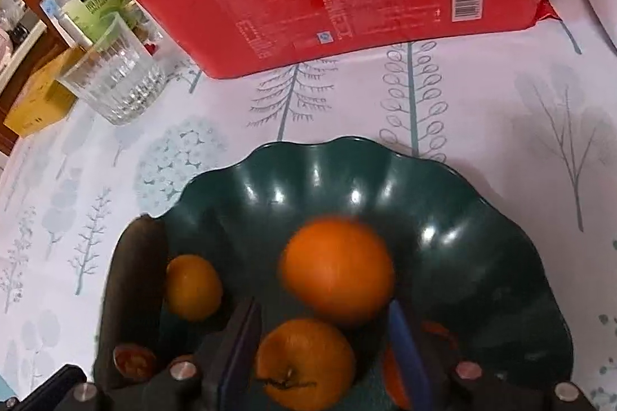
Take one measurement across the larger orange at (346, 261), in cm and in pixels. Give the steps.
Real span ≈ 3.8 cm
Opposite edges: (308, 305), (373, 231)
Span in pixels = √((373 − 308)² + (305 − 231)²) = 98 px
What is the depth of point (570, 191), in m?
0.149
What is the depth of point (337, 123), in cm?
20.9
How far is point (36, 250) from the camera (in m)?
0.263
